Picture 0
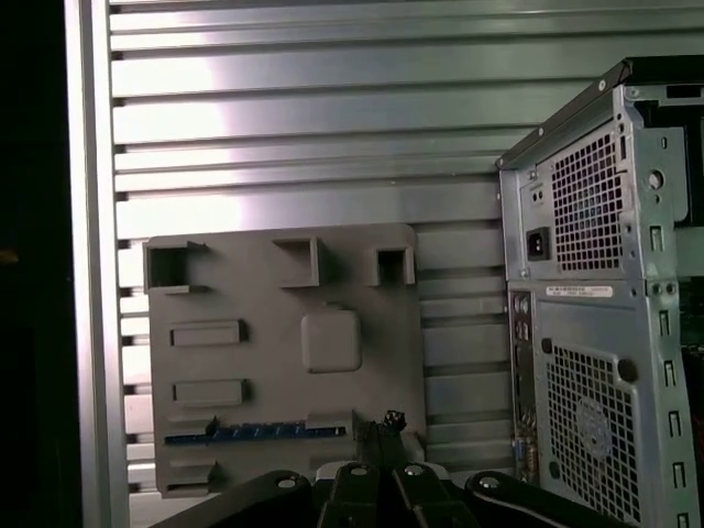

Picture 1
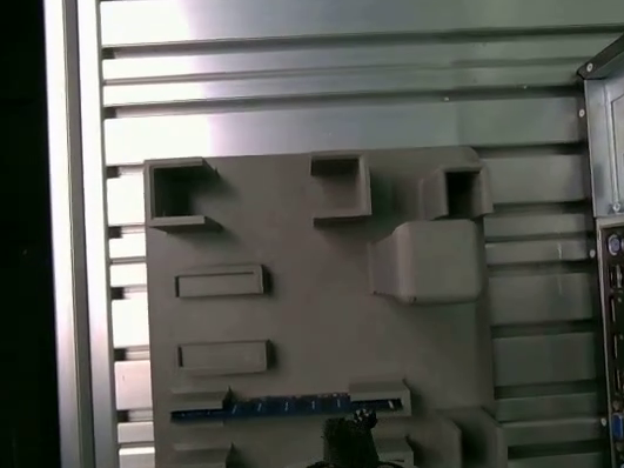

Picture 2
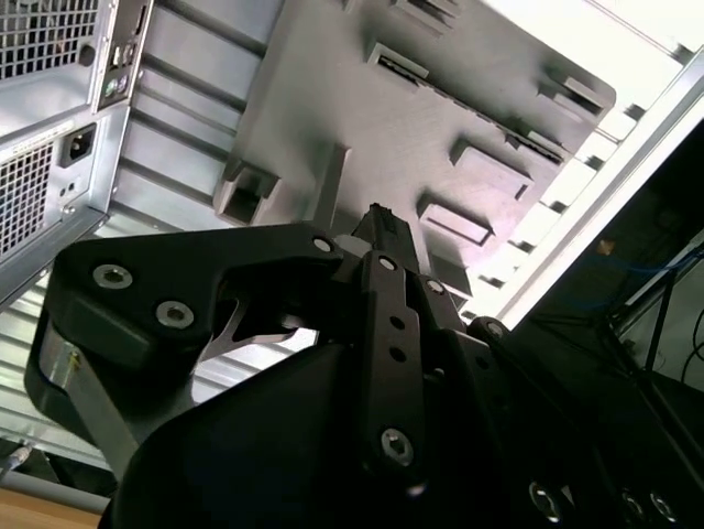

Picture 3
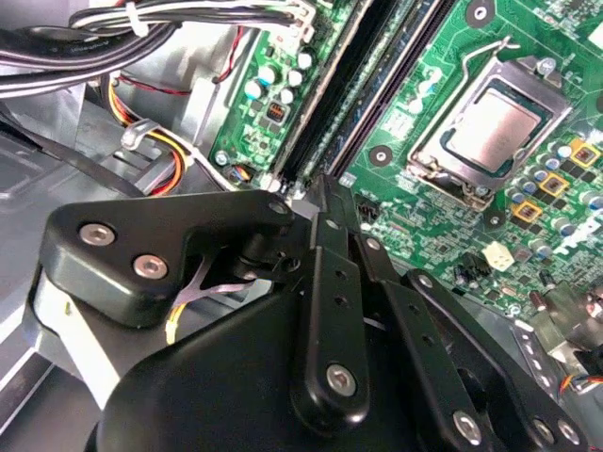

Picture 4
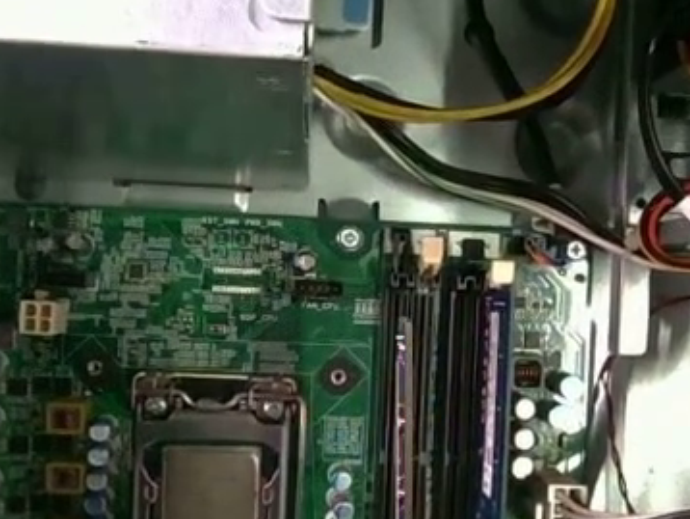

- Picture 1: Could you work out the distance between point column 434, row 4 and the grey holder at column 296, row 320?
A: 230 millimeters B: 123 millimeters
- A
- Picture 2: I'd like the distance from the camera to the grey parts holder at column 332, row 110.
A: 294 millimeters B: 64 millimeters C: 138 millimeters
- A
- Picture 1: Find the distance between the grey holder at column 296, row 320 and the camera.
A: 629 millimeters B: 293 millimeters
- B
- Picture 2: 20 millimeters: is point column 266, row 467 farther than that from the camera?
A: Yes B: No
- A
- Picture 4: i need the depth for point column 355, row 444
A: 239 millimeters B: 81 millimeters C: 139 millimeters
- A
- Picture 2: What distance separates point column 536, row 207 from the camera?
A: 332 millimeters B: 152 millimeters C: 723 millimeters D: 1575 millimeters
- A
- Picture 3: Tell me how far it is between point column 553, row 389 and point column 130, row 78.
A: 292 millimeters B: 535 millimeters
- A
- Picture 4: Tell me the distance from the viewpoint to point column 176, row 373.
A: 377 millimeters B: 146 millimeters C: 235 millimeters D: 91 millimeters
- C
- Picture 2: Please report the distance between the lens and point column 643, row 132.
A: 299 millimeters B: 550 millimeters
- A
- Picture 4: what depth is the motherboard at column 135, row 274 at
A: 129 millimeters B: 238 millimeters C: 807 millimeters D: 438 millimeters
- B
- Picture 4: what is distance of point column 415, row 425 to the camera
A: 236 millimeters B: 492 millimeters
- A
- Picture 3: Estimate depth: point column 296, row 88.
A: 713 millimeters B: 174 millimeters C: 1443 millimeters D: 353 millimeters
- B
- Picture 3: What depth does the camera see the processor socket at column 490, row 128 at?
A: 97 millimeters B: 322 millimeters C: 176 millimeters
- C
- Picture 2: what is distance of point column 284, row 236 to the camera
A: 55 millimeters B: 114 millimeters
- B
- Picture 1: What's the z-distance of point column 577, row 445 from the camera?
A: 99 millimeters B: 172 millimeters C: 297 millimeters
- C
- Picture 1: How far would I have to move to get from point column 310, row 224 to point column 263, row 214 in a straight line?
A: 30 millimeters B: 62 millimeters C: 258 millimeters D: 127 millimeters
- A
